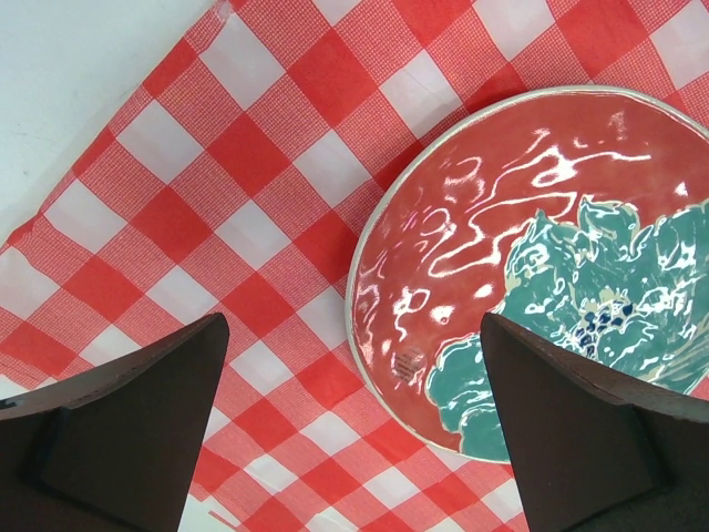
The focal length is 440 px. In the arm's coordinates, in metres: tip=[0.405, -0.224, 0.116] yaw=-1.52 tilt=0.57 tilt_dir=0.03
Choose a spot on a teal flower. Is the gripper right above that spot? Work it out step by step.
Teal flower: at (614, 288)
Spot straight below the gripper: (352, 260)
Gap right in the image ≈ 0.148 m
Gap up in the image ≈ -0.023 m
Image right, in the arm's axes = (cos(yaw), sin(yaw)) = (cos(-1.52), sin(-1.52)) = (0.051, -0.999)
Image up, in the arm's axes = (-sin(yaw), cos(yaw)) = (0.999, 0.051)
Move = gap right × image right + gap up × image up = 0.148 × (0.051, -0.999) + (-0.023) × (0.999, 0.051) = (-0.015, -0.149) m
Goal = tip + move = (0.405, -0.224) + (-0.015, -0.149) = (0.390, -0.373) m
Distance to move = √((-0.015)² + (-0.149)²) = 0.150 m
Lined up (within 0.02 m)? 0.150 ≥ 0.02, so no
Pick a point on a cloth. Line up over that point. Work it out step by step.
Cloth: at (225, 194)
Spot straight below the gripper: (352, 260)
Gap right in the image ≈ -0.066 m
Gap up in the image ≈ 0.031 m
Image right, in the arm's axes = (cos(yaw), sin(yaw)) = (cos(-1.52), sin(-1.52)) = (0.051, -0.999)
Image up, in the arm's axes = (-sin(yaw), cos(yaw)) = (0.999, 0.051)
Move = gap right × image right + gap up × image up = -0.066 × (0.051, -0.999) + 0.031 × (0.999, 0.051) = (0.028, 0.068) m
Goal = tip + move = (0.405, -0.224) + (0.028, 0.068) = (0.433, -0.156) m
Distance to move = √(0.028² + 0.068²) = 0.074 m
Lined up before moving (within 0.02 m)? 0.074 ≥ 0.02, so no
